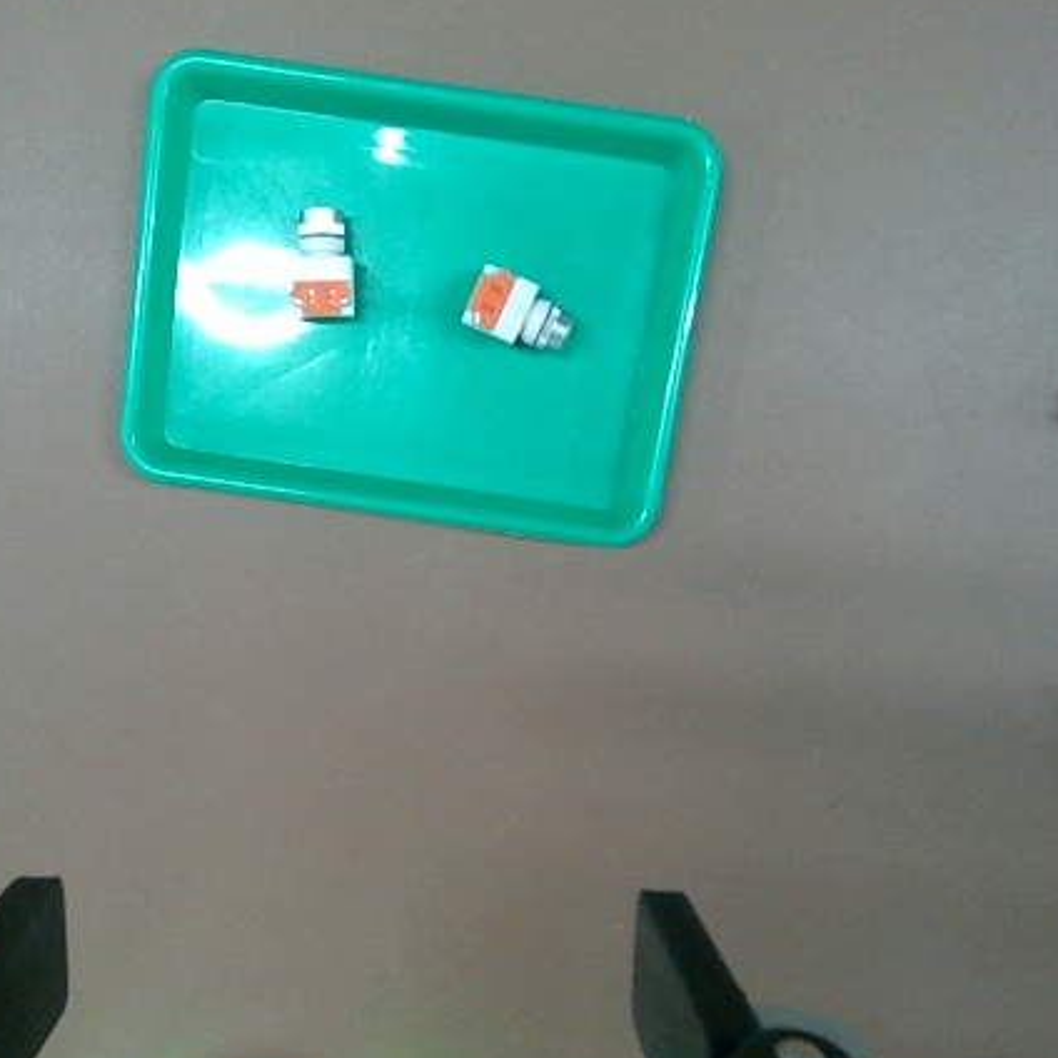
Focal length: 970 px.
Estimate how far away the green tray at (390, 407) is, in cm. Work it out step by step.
Real size ≈ 33.2 cm
Edges: (138, 260), (687, 339)
Apparent size = √((687 − 138)² + (339 − 260)²) = 555 px
Distance from the camera = focal length × real size ÷ apparent size = 970 × 33.2 ÷ 555 = 58.0 cm
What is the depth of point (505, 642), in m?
0.641
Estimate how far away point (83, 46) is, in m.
0.575
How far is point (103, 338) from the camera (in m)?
0.608
